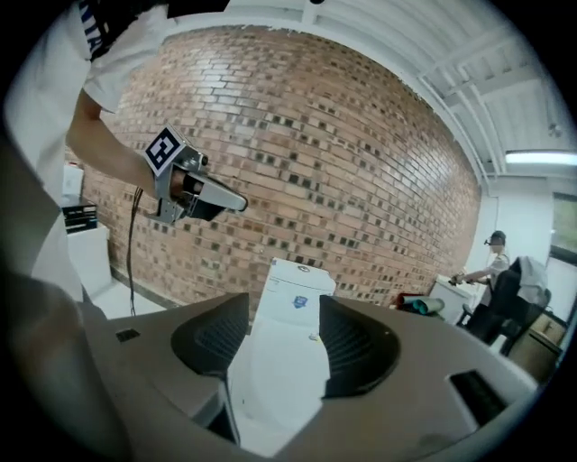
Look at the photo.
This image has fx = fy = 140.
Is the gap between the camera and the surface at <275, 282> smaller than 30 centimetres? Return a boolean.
false
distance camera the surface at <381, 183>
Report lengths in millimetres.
~748 millimetres
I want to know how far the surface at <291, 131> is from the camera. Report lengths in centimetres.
~65.6 centimetres
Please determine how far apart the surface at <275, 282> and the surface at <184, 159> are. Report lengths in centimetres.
~58.7 centimetres
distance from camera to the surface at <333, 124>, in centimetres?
~66.3 centimetres
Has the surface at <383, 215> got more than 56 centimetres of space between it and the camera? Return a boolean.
true
